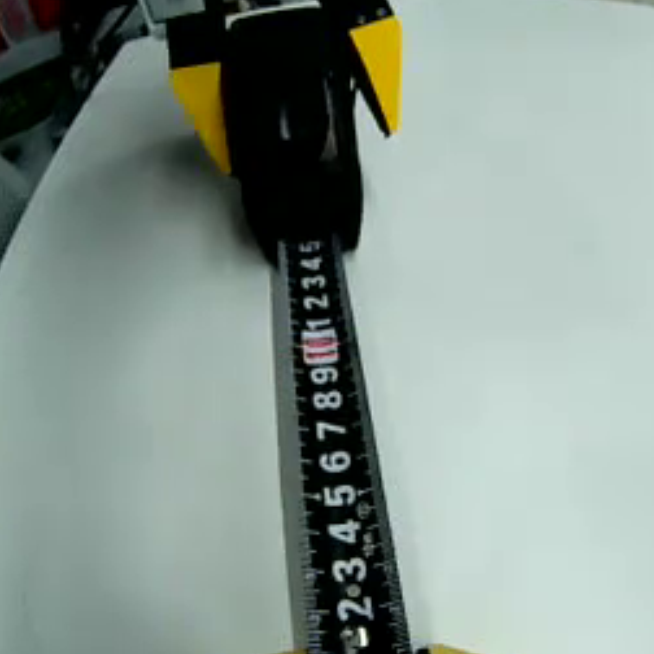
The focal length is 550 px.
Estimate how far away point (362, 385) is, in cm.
16.3
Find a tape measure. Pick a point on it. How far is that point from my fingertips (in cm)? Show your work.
Where the fingertips would meet: at (379, 631), depth ~ 12.5 cm
Tape measure: at (356, 642), depth ~ 11.6 cm
Ahead = object depth - fingertip depth = 11.6 - 12.5 = -0.9 cm
Right of the fingertips ~ -0.5 cm
Down from the fingertips ~ -0.2 cm
Straight-line distance = sqrt(ahead**2 + right**2 + down**2) = sqrt((-0.9)**2 + (-0.5)**2 + (-0.2)**2) = 1.0 cm
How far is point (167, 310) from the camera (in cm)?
19.8
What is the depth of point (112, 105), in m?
0.331
